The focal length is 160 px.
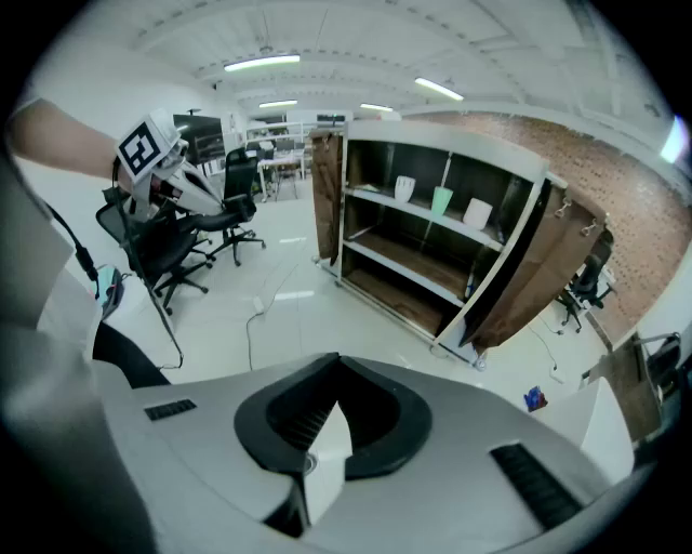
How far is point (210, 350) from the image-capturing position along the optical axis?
856 millimetres

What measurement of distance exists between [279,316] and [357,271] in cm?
65.7

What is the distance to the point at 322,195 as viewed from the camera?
94.0cm

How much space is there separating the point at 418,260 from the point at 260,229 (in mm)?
2069

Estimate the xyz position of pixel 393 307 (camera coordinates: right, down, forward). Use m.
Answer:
(0.317, 0.204, 0.982)

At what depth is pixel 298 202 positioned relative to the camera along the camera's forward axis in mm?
2928

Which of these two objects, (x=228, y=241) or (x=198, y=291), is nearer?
(x=198, y=291)

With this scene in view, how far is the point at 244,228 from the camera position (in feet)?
6.979

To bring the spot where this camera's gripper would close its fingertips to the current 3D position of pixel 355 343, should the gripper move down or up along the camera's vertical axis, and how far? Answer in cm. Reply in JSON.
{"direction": "down", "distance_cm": 37.2}

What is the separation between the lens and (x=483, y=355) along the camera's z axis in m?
0.681

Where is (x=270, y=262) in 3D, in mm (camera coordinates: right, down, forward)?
(-715, -128, 1552)

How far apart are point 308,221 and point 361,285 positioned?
1568mm

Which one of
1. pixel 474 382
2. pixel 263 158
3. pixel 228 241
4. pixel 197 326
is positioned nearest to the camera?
pixel 474 382

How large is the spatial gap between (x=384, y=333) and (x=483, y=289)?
661 mm

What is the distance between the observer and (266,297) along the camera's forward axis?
4.004ft

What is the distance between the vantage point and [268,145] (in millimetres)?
3184

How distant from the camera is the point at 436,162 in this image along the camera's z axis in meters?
0.736

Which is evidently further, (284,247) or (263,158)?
(263,158)

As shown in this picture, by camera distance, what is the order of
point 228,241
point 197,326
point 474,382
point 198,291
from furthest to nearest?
point 228,241 → point 198,291 → point 197,326 → point 474,382

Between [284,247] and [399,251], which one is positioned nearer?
[399,251]

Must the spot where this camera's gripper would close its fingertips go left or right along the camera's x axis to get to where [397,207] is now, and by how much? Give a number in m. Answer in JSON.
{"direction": "right", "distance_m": 0.246}

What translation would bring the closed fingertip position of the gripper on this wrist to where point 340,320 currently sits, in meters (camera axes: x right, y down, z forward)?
(-0.009, 0.258, 0.979)

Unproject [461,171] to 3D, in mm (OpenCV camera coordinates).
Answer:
(636, -556, 671)

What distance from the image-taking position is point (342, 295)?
1.250 m

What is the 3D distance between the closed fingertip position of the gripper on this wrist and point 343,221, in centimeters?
83.3

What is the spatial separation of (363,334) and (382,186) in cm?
91.0

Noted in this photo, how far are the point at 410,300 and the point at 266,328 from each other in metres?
0.979
